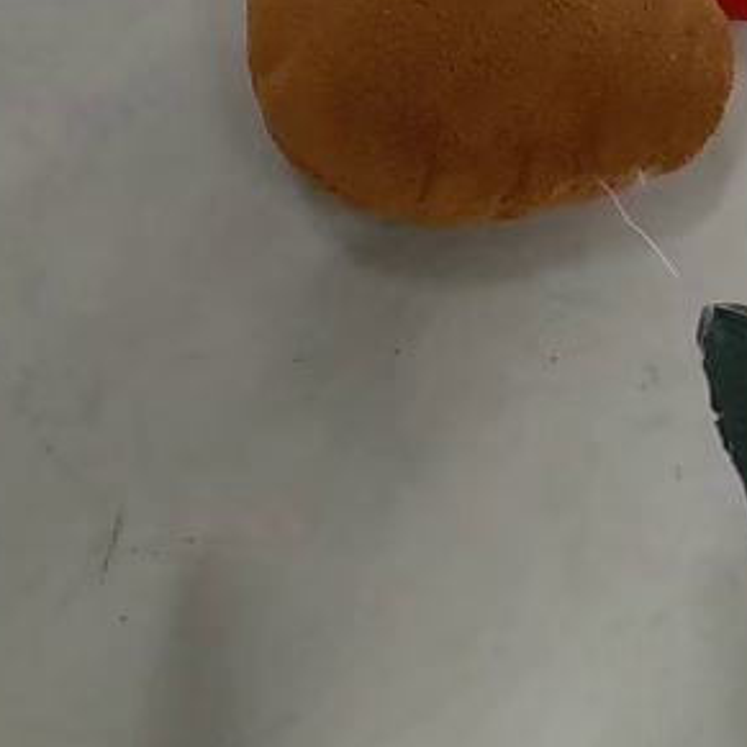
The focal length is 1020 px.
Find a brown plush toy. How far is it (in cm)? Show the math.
Position in the image: (489, 42)
Edge pixels: (250, 38), (724, 16)
Apparent size = √((724 − 250)² + (38 − 16)²) = 475 px
Physical size ≈ 8.3 cm
Depth = focal length × physical size / apparent size = 1020 × 8.3 / 475 = 17.8 cm
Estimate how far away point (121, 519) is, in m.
0.155
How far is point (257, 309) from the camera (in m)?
0.176
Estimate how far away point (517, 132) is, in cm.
17.0
